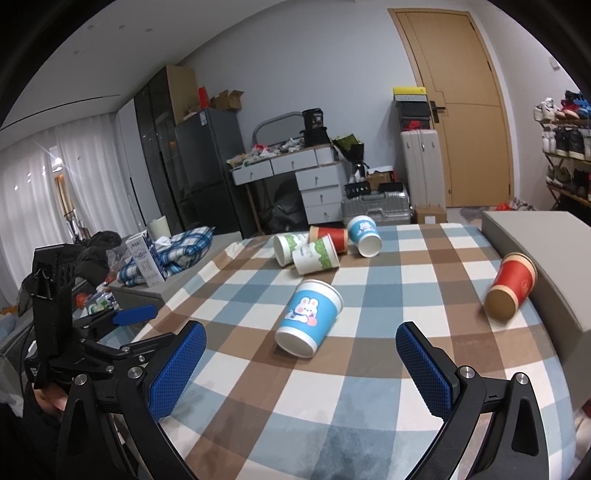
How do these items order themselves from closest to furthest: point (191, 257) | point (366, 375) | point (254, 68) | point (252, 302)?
point (366, 375) → point (252, 302) → point (191, 257) → point (254, 68)

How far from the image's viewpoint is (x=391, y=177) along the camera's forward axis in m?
1.565

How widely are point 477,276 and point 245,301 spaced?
420 mm

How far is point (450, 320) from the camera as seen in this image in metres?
0.246

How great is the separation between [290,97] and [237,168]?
885mm

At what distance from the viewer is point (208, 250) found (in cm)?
59.9

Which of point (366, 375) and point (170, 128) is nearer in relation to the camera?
point (366, 375)

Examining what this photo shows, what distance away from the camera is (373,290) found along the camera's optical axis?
354 millimetres

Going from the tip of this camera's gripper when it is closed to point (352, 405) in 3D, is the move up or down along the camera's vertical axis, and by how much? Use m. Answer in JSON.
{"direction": "down", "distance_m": 0.111}

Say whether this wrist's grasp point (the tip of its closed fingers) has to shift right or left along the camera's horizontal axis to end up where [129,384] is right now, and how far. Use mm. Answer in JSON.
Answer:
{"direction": "left", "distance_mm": 62}

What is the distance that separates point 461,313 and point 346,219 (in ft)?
4.331

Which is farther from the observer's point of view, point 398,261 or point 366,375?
point 398,261

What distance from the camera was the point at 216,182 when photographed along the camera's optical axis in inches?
77.46

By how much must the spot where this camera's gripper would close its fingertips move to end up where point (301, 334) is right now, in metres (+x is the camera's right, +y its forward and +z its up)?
(-0.002, 0.108, -0.048)

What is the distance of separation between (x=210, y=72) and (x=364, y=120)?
6.225 ft

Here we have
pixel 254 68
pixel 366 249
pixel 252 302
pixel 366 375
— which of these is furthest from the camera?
pixel 254 68

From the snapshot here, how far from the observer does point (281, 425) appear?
0.591ft

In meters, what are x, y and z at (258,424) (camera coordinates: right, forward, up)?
(-0.045, 0.184, -0.171)

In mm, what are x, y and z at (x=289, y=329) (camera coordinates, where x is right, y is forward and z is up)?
(-14, 243, -80)

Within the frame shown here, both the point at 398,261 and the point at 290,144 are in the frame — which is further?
the point at 290,144

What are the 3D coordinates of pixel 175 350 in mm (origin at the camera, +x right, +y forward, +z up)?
(-52, 77, -39)

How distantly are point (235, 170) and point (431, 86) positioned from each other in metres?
1.960

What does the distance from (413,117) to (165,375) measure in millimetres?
1858

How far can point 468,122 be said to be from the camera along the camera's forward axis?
53.28 inches

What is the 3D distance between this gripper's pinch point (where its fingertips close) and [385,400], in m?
0.142

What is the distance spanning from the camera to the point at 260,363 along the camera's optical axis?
265mm

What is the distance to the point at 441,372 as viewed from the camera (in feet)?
0.210
